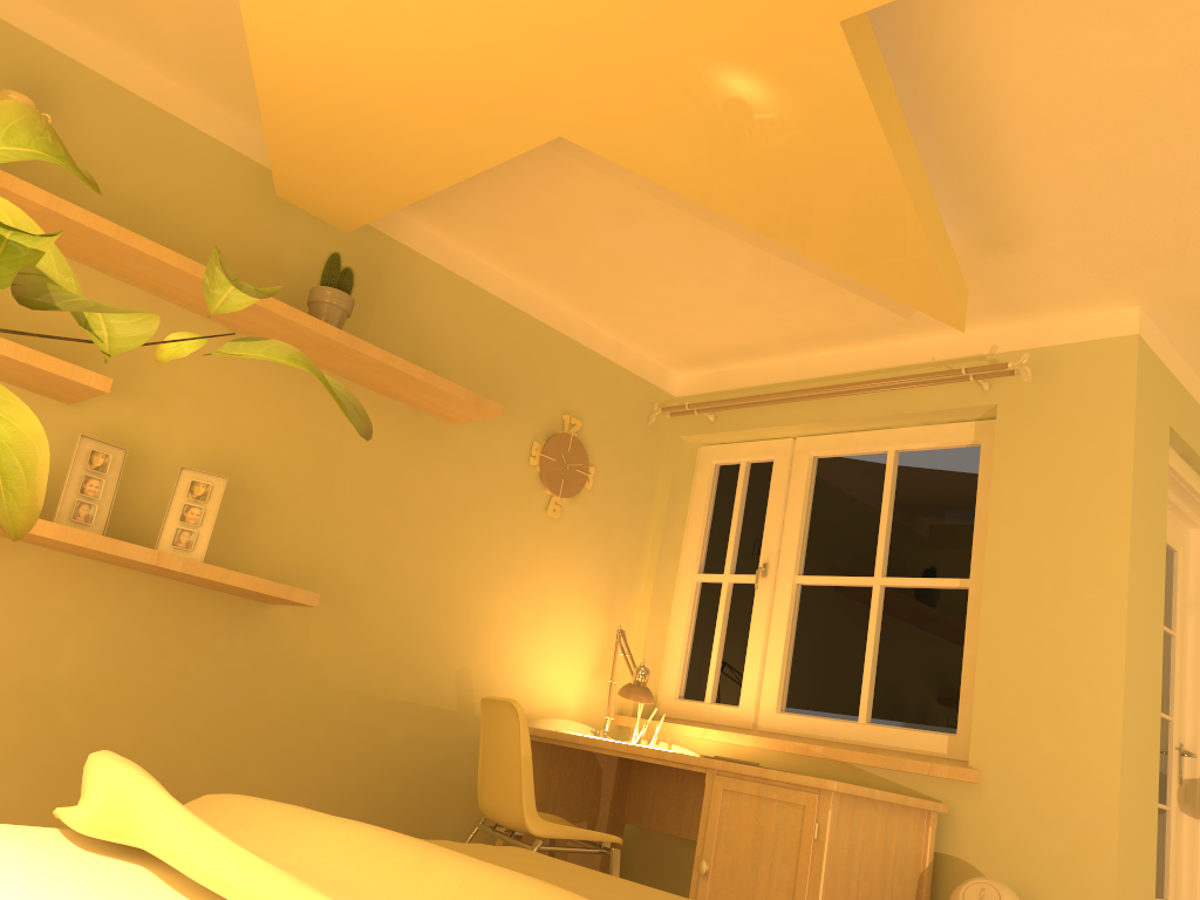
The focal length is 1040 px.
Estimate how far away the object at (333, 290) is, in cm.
336.4
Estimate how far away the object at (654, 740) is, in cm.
407.6
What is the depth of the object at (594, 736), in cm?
390.0
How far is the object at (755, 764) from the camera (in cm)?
343.3
